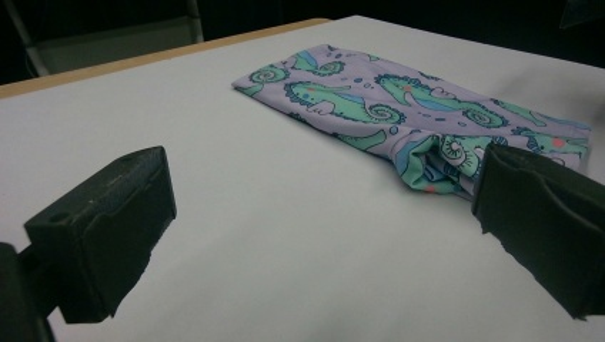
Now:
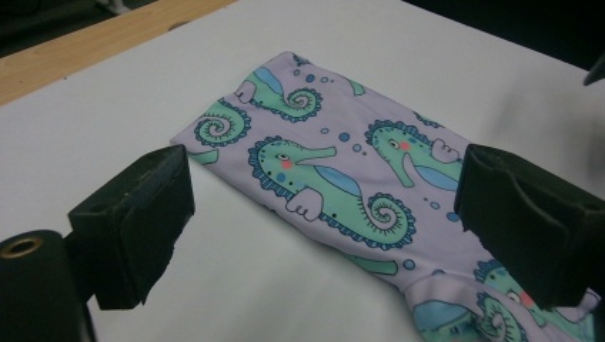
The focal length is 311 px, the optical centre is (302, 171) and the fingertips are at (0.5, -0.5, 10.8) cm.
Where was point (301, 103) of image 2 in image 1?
[329, 68]
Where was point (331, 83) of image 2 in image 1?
[353, 56]
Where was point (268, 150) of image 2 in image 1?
[299, 85]
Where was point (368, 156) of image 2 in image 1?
[375, 89]
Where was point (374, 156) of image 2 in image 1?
[380, 89]
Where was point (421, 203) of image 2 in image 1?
[415, 113]
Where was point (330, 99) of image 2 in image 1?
[351, 63]
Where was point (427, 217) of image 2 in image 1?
[417, 118]
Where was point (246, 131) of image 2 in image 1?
[286, 78]
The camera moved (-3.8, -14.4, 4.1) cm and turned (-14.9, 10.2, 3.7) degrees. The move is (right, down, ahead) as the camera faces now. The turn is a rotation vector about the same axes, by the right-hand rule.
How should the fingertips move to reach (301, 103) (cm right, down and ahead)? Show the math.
In image 1: (329, 68)
Lens distortion: small
With the camera's turn undone = (329, 68) rotated by (14.9, -10.2, -3.7) degrees = (263, -33)
Parallax in y = -33 - 103 = -136 px
Pixels from centre = -33 - 171 = -204 px
Depth = (focal length * move down - pixels from centre * move ahead) / parallax = (311 * (-14.4) - (-204) * 4.1) / (-136) = (-4478.4 - (-836.4)) / (-136) = -3642 / (-136) = 26.8 cm
Right of the camera = (x - centre x) * depth / focal length = (301 - 302) * 26.8 / 311 = -0.1 cm
Down from the camera = (y - centre y) * depth / focal length = (103 - 171) * 26.8 / 311 = -5.9 cm
Offset = (right, down, depth) - fingertips = (-0.1, -5.9, 26.8) - (0.5, -0.5, 10.8) = (-0.6, -5.4, 16.0) cm
Would the fingertips close on that exact spot? no
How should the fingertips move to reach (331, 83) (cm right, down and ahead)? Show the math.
In image 1: (353, 56)
Lens distortion: small
With the camera's turn undone = (353, 56) rotated by (14.9, -10.2, -3.7) degrees = (289, -48)
Parallax in y = -48 - 83 = -131 px
Pixels from centre = -48 - 171 = -219 px
Depth = (focal length * move down - pixels from centre * move ahead) / parallax = (311 * (-14.4) - (-219) * 4.1) / (-131) = (-4478.4 - (-897.9)) / (-131) = -3580.5 / (-131) = 27.3 cm
Right of the camera = (x - centre x) * depth / focal length = (331 - 302) * 27.3 / 311 = 2.5 cm
Down from the camera = (y - centre y) * depth / focal length = (83 - 171) * 27.3 / 311 = -7.7 cm
Offset = (right, down, depth) - fingertips = (2.5, -7.7, 27.3) - (0.5, -0.5, 10.8) = (2.0, -7.2, 16.5) cm
Would the fingertips close on that exact spot? no
